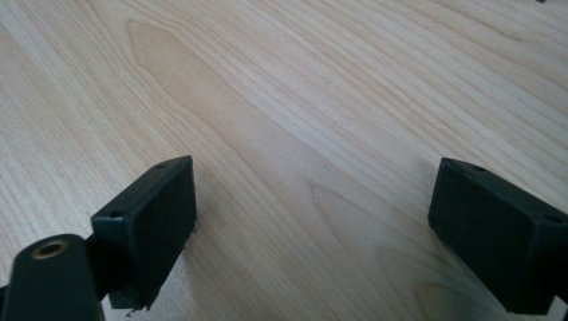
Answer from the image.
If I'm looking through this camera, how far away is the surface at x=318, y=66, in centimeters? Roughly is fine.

The distance from the camera to the surface at x=318, y=66 is 14 cm.

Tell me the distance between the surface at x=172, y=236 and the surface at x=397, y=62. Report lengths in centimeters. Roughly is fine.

Measured point to point, the surface at x=172, y=236 and the surface at x=397, y=62 are 12 cm apart.

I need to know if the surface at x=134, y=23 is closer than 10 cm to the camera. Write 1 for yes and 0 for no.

0

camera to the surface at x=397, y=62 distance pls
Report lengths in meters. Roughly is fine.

From the viewpoint of this photo, the surface at x=397, y=62 is 0.14 m away.

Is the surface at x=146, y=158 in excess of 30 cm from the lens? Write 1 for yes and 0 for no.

0

